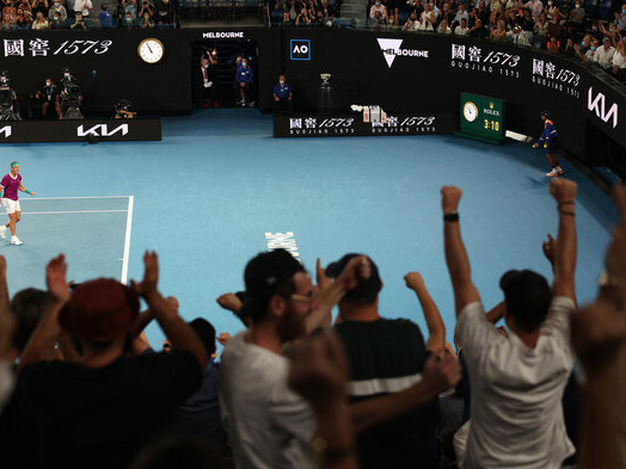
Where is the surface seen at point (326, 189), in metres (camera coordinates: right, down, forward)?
(0.35, -1.16, 24.34)

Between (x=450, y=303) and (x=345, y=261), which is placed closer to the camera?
(x=345, y=261)

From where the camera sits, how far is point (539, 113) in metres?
27.3

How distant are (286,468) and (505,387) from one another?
113 centimetres

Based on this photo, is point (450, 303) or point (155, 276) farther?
point (450, 303)

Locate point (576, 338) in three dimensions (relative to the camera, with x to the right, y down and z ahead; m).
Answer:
(0.71, 0.28, 2.53)

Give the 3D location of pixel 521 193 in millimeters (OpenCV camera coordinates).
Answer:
(5189, -1012, 23444)

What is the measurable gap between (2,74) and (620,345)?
30681mm

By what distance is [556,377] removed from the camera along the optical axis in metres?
4.61

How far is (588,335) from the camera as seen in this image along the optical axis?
2.49 m

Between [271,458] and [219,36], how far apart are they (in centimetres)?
2907

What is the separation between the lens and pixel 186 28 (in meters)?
32.3

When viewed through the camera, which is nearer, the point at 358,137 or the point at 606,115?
the point at 606,115

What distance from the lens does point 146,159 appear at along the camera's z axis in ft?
89.8

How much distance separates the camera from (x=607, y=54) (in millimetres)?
24407

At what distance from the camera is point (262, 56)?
32.6m

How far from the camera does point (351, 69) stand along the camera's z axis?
32226 mm

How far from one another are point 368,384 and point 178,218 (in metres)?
17.5

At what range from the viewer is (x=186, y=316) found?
54.0 feet

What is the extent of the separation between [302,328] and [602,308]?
234cm

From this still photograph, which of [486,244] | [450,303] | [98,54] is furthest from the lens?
[98,54]

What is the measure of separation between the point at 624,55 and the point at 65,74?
17.7 m

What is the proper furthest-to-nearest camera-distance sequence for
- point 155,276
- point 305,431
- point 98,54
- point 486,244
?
point 98,54 → point 486,244 → point 155,276 → point 305,431
